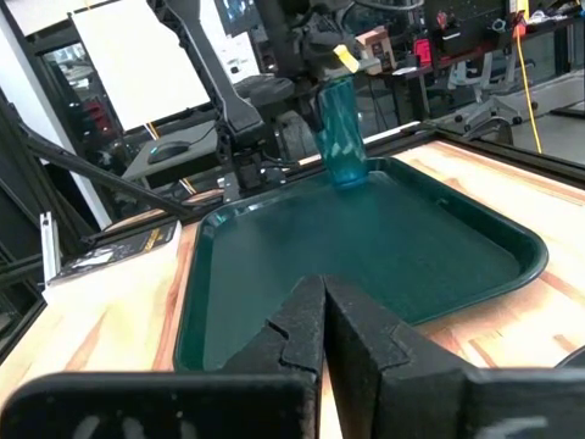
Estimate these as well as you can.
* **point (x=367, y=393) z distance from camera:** 2.6 inches
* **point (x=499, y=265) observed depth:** 14.9 inches
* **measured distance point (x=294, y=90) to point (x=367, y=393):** 21.1 inches
